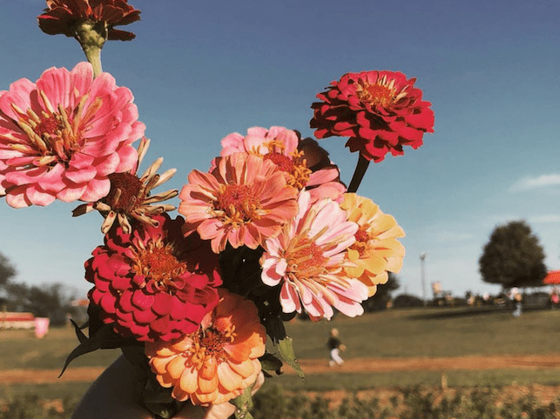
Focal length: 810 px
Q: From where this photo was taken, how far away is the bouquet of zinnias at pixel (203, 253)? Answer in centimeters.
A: 42.5 centimeters
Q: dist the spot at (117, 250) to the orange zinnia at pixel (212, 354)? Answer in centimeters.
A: 7.6 centimeters
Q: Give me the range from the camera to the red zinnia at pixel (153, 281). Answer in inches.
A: 16.1 inches
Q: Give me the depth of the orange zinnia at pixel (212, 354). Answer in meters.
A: 0.435 meters
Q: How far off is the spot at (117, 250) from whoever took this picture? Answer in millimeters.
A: 413 millimeters
